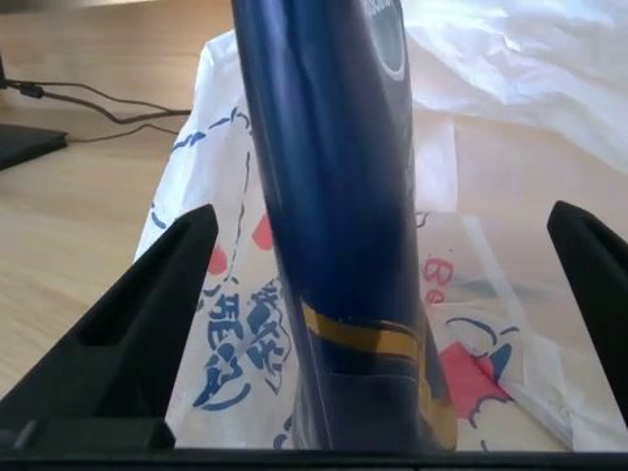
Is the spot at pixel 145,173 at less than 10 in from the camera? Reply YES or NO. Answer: NO.
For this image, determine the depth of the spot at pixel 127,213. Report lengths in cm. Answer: The spot at pixel 127,213 sits about 39.5 cm away.
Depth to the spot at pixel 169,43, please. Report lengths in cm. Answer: I'd estimate 58.3 cm.
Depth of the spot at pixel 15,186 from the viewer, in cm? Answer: Estimated at 49.2 cm.
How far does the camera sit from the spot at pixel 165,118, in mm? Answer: The camera is 646 mm from the spot at pixel 165,118.
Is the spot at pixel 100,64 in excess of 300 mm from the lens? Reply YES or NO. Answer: YES.
